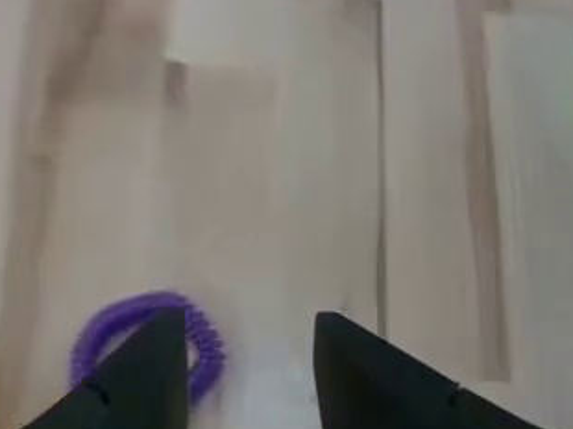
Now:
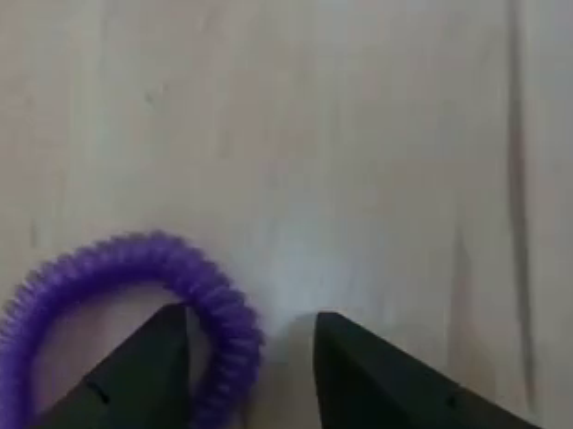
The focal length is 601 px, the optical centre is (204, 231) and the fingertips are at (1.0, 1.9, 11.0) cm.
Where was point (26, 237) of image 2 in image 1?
[100, 288]
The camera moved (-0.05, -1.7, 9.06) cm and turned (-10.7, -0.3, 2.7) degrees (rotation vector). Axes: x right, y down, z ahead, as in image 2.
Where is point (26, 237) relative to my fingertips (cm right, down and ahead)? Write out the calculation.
Same point in image 1: (100, 288)
Lens distortion: small
Corrected for the turn = (100, 288) rotated by (10.7, 0.3, -2.7) degrees = (103, 180)
Disparity in x = 103 − 26 = 77 px
Pixels from centre = 103 − 204 = -101 px
Depth = (focal length × move right − pixels from centre × move ahead) ÷ disparity = (601 × (-0.05) − (-101) × 9.06) ÷ 77 = (-30.05 − (-915.06)) ÷ 77 = 885.01 ÷ 77 = 11.5 cm
Right of the camera = (x − centre x) × depth ÷ focal length = (26 − 204) × 11.5 ÷ 601 = -3.4 cm
Down from the camera = (y − centre y) × depth ÷ focal length = (237 − 231) × 11.5 ÷ 601 = 0.1 cm
Offset = (right, down, depth) − fingertips = (-3.4, 0.1, 11.5) − (1.0, 1.9, 11.0) = (-4.4, -1.8, 0.5) cm
Between the fingers? maybe
